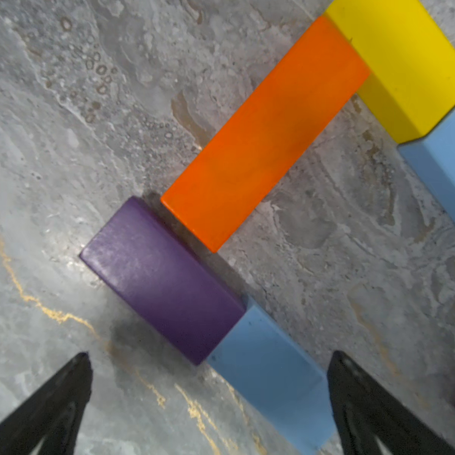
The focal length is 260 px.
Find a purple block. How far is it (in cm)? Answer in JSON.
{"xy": [163, 280], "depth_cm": 9.6}
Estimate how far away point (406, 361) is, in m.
0.123
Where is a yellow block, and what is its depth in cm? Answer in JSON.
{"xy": [408, 67], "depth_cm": 9.9}
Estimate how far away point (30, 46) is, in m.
0.101
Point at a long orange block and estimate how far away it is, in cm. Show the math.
Position in the image: (261, 129)
Edges: (186, 227), (348, 42)
Span in the image = √((348 − 186)² + (227 − 42)²) = 246 px
True span ≈ 9.1 cm
Distance from the camera = focal length × true span / span in the image = 260 × 9.1 / 246 = 9.6 cm
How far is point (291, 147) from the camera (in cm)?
9.8
